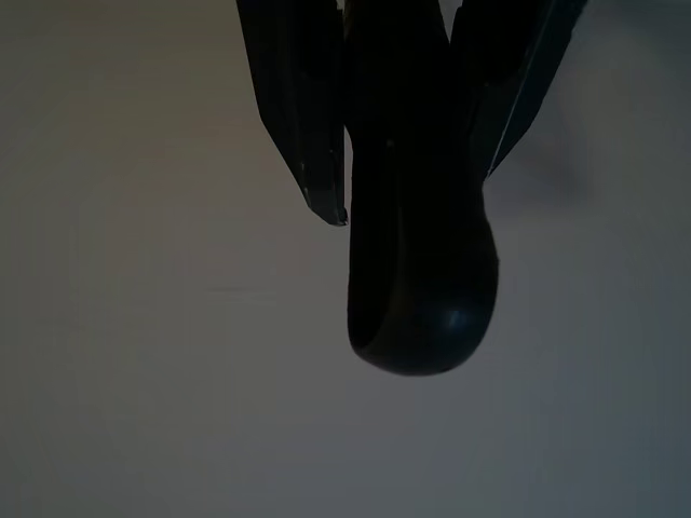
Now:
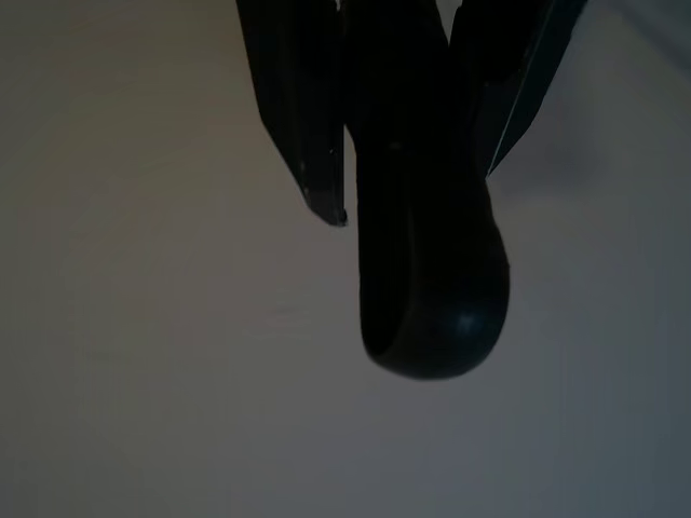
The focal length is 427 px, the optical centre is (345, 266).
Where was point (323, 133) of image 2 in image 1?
on the gripper
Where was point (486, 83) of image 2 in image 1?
on the gripper
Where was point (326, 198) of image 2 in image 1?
on the gripper
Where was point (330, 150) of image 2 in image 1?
on the gripper
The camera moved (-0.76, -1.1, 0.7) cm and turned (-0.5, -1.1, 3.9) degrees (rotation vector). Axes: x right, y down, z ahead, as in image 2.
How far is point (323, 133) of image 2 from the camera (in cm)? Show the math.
Same point in image 1: it moves with the camera, so can't triangulate
Estimated depth ≈ 7.1 cm
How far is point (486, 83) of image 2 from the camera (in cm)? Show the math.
Same point in image 1: it moves with the camera, so can't triangulate
Estimated depth ≈ 6.9 cm
